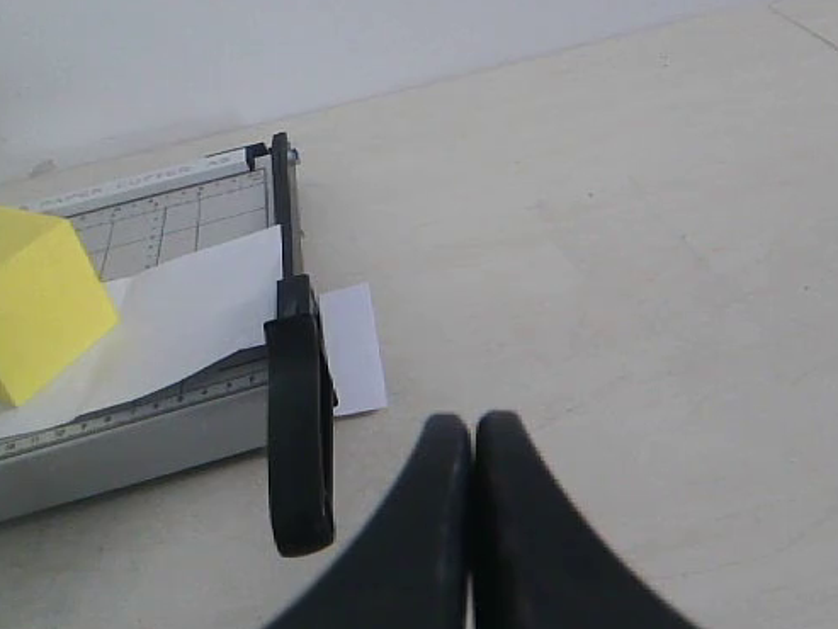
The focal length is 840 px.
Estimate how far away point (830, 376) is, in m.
0.363
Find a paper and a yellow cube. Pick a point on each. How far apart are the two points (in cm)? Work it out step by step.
Paper: at (192, 310), depth ≈ 41.6 cm
Yellow cube: at (26, 305), depth ≈ 37.3 cm
Offset across the image ≈ 5.9 cm
Depth offset = 41.6 − 37.3 = 4.3 cm
Total distance = √(offset across the image² + depth offset²) = √(5.9² + 4.3²) = 7.3 cm
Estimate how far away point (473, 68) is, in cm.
68.2
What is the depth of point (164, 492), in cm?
37.3
